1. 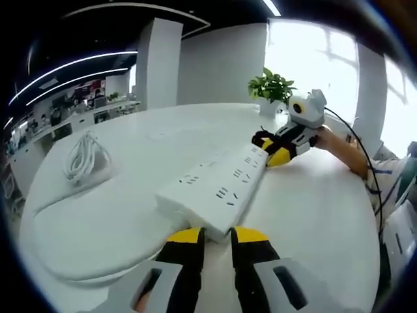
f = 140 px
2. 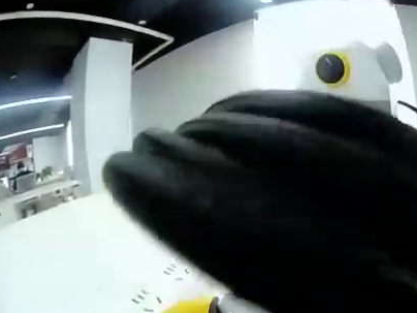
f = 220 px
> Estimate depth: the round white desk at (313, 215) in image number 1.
15.0 cm.
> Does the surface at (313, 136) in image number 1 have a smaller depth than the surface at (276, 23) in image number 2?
Yes.
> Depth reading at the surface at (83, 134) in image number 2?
223.1 cm.
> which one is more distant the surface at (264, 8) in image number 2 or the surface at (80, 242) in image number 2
The surface at (264, 8) in image number 2.
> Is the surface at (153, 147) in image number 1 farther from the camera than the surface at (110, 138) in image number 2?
No.
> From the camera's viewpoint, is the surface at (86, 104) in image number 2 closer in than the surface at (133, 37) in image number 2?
Yes.
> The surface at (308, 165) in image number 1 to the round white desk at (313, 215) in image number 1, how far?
16.4 cm.
